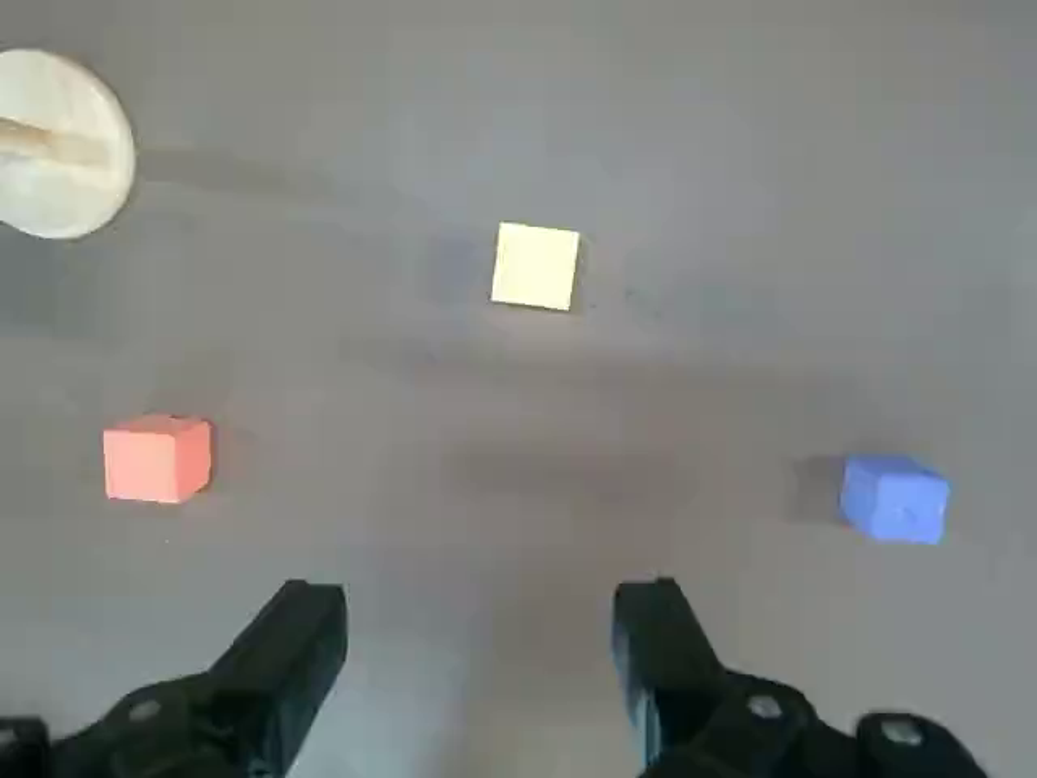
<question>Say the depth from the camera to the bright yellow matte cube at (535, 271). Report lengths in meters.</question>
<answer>Close to 0.486 meters.</answer>
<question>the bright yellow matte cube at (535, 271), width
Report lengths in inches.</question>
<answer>The bright yellow matte cube at (535, 271): about 2.4 inches.</answer>
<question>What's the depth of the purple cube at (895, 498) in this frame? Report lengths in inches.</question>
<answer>The purple cube at (895, 498) sits about 20.4 inches away.</answer>
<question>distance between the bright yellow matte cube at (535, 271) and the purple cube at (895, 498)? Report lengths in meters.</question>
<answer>I get 0.352 meters.</answer>
